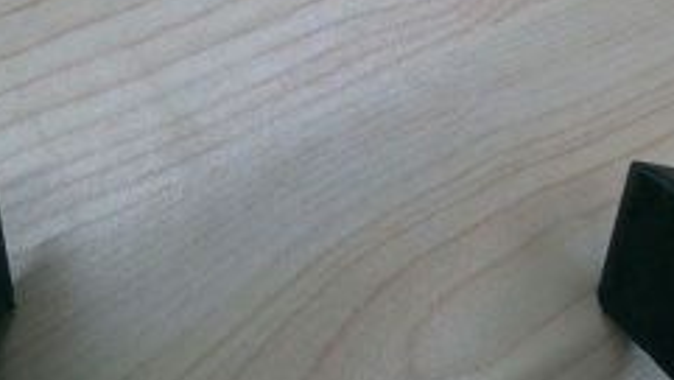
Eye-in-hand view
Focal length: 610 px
Weighing the spot at (605, 54) against the spot at (281, 342) for camera distance, the nearer is the spot at (281, 342).
From where the picture was taken, the spot at (460, 169) is about 108 millimetres away.
The picture puts the spot at (104, 252) at a depth of 95 millimetres.
The z-distance from the camera to the spot at (124, 34) is 111 millimetres.
The spot at (527, 160) has a depth from the camera of 110 millimetres.
